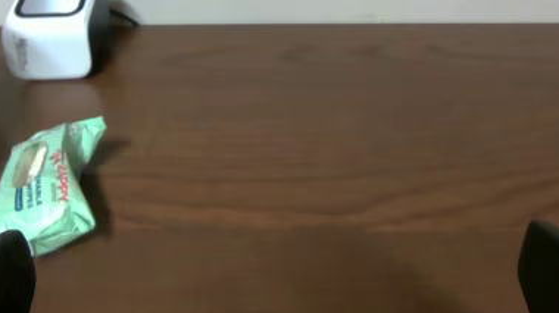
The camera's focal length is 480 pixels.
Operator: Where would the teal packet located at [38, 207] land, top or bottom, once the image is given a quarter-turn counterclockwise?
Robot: bottom
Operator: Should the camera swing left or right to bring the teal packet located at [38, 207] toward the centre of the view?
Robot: left
